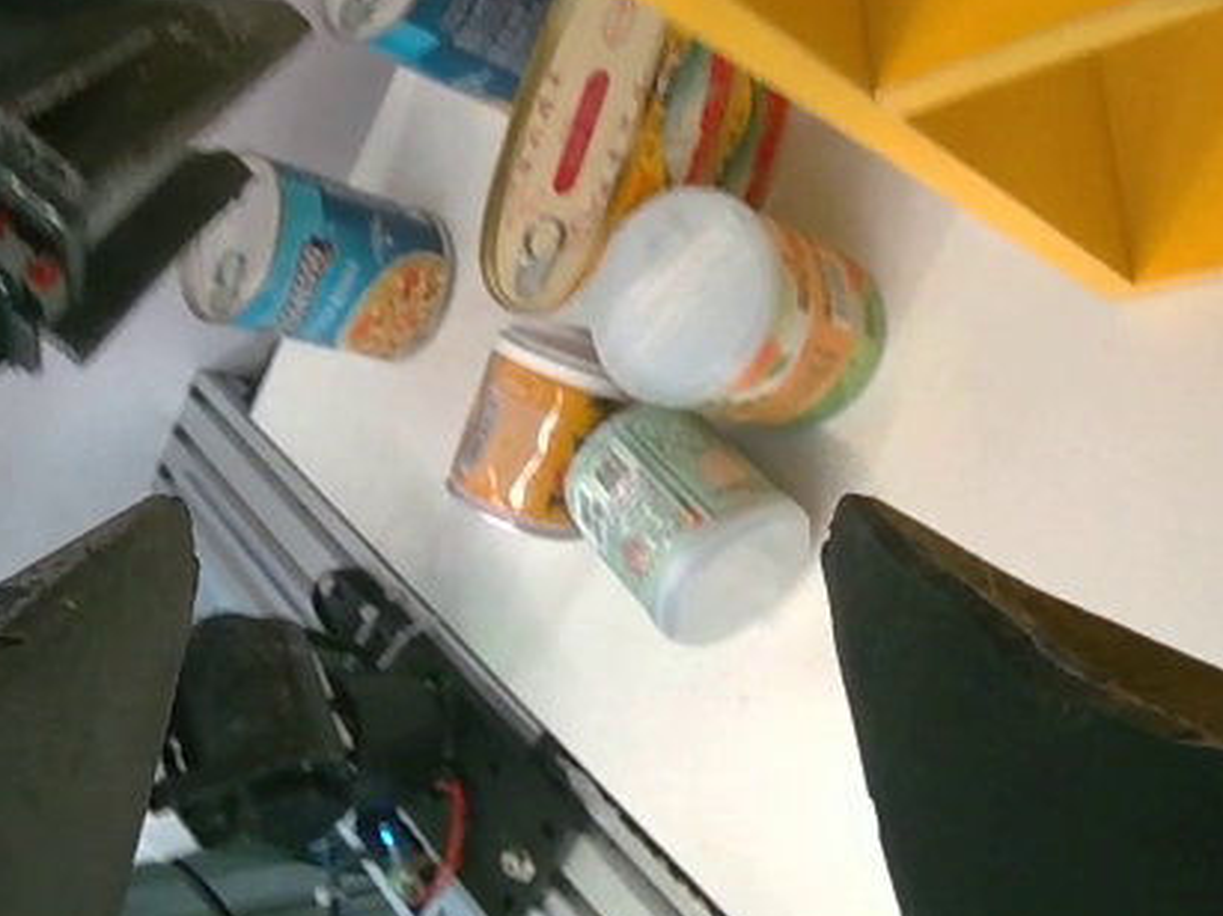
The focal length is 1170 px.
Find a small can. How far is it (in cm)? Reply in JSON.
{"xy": [310, 260], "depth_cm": 54.9}
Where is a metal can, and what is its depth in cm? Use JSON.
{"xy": [549, 394], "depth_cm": 46.9}
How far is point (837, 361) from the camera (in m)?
0.418
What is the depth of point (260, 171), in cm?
55.1
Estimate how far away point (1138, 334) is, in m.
0.375
